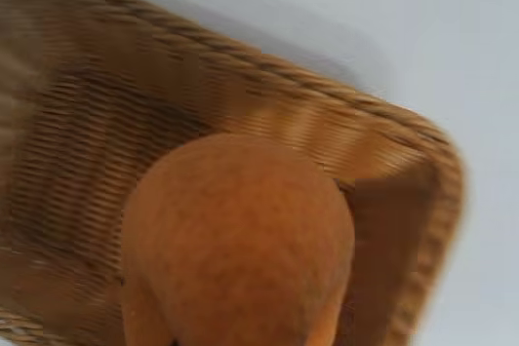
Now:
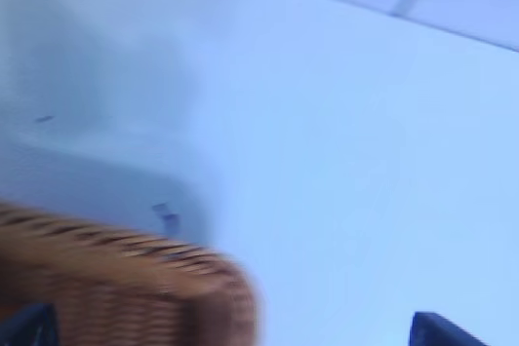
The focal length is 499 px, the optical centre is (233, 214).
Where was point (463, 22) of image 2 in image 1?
out of view
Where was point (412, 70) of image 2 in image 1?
out of view
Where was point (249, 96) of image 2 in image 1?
out of view
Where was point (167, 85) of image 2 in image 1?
out of view
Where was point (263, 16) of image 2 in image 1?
out of view
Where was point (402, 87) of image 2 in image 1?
out of view
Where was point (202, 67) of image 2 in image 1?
out of view
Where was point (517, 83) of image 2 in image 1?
out of view
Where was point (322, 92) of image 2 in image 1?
out of view
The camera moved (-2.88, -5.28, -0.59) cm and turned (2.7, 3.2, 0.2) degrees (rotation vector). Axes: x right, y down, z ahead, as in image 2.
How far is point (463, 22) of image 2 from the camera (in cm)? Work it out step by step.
Same point in image 1: out of view, so can't triangulate
Depth ~ 35.3 cm
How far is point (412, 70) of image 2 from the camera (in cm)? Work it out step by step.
Same point in image 1: out of view, so can't triangulate
Depth ~ 34.7 cm
